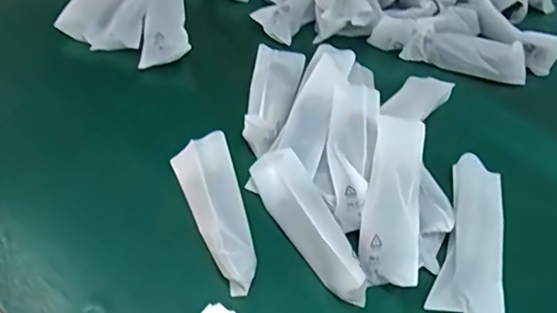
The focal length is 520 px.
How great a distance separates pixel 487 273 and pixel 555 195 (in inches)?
6.67

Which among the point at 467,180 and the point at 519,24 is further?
the point at 519,24

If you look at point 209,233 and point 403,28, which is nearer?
point 209,233

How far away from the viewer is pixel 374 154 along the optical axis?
47.4 cm

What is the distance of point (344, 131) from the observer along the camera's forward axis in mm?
502

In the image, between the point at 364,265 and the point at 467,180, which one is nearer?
the point at 364,265

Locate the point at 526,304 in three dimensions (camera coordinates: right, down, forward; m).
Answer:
(0.212, 0.126, 0.445)

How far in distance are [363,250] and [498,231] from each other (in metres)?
0.121

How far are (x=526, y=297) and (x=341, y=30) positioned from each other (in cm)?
36.9

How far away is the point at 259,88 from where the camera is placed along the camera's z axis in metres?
0.557

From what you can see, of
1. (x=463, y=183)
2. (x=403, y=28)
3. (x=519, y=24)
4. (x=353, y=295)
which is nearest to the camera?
(x=353, y=295)

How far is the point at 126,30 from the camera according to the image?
620 mm

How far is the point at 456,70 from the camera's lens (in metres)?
0.635

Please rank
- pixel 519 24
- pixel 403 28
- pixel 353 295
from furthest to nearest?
pixel 519 24
pixel 403 28
pixel 353 295

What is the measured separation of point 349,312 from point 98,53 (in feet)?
1.382

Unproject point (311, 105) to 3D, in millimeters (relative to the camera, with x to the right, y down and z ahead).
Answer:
(33, -51, 522)

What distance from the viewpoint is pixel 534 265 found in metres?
0.476

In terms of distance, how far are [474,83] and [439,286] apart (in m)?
0.304

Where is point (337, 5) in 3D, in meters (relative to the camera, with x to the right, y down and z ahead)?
(0.072, -0.184, 0.632)

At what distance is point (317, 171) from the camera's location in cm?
50.0

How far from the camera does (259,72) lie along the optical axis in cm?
58.0

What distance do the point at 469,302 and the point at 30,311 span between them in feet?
1.149

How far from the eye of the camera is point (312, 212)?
45.1 cm
